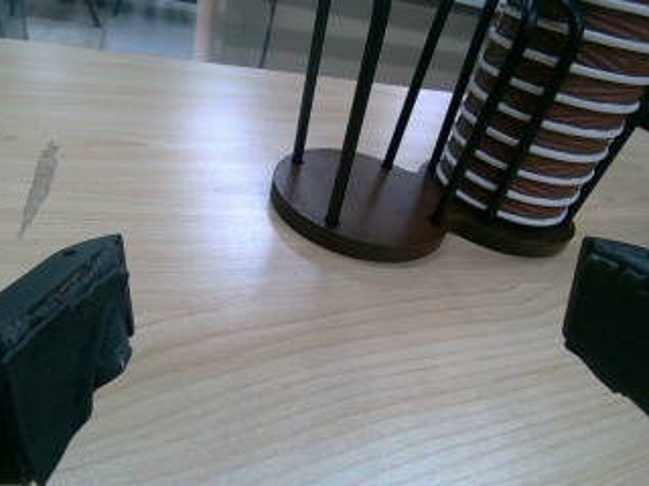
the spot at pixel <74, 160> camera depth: 24 centimetres
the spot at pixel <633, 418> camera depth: 18 centimetres
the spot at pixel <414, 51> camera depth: 165 centimetres
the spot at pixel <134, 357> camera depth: 15 centimetres
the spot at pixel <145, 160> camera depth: 26 centimetres
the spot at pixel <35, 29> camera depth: 232 centimetres
